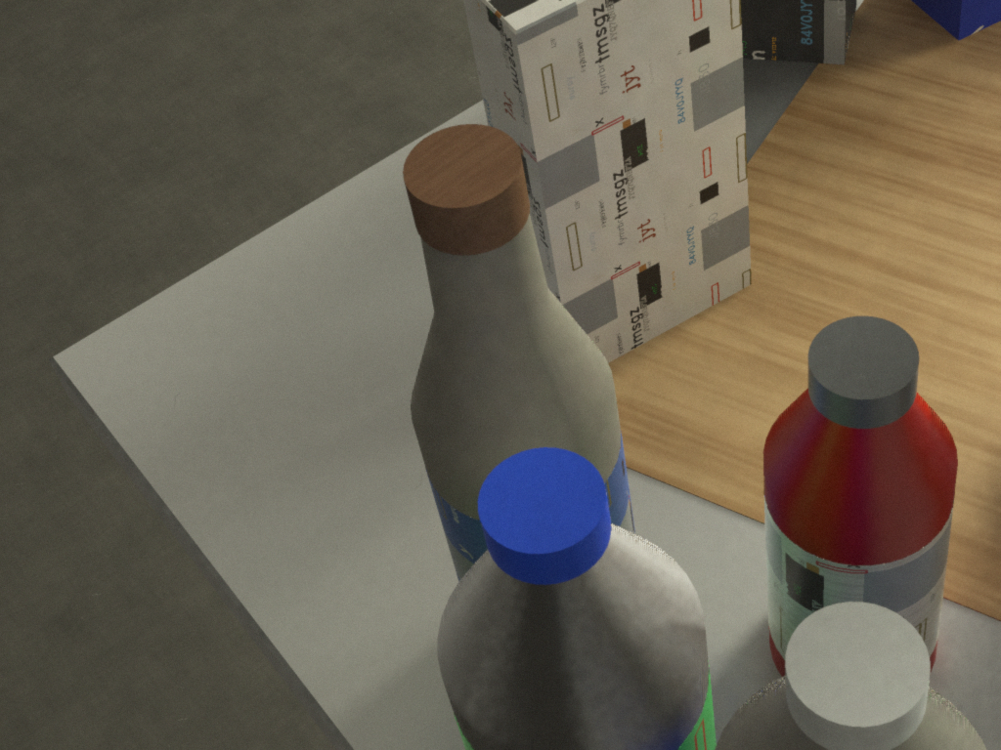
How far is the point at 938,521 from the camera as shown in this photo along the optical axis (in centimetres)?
49.5

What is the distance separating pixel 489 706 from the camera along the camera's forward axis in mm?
421

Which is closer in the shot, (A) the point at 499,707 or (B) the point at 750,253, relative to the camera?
(A) the point at 499,707

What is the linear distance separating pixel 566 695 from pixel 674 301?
11.28 inches

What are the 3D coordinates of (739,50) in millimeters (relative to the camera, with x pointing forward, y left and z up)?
(596, -84, 114)

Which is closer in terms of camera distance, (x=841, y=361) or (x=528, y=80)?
(x=841, y=361)

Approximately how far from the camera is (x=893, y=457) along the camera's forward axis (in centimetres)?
47.5

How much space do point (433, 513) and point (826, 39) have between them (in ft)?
0.947

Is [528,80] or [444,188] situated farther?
[528,80]

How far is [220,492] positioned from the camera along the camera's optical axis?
663 millimetres

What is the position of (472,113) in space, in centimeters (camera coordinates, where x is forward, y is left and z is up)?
(78.3, 1.3, 12.1)

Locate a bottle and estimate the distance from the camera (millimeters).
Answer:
[572, 623], 403 millimeters

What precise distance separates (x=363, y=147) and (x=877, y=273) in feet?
3.728

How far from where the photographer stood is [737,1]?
0.580 metres

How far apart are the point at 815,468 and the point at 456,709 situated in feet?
0.415

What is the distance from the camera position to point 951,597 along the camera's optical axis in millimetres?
588

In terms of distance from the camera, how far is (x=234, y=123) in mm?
1819

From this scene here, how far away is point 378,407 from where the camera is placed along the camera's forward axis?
0.679m
